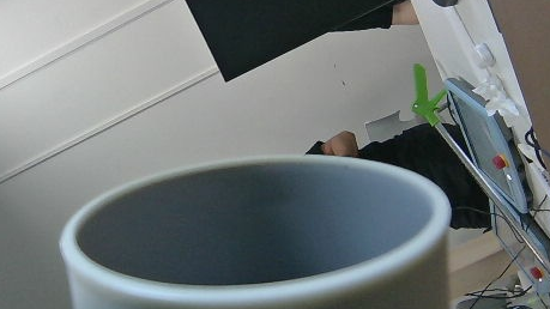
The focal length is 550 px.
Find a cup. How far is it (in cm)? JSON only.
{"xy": [278, 266], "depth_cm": 15.9}
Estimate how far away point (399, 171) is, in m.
0.140
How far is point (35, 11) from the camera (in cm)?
266.3
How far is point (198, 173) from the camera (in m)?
0.158
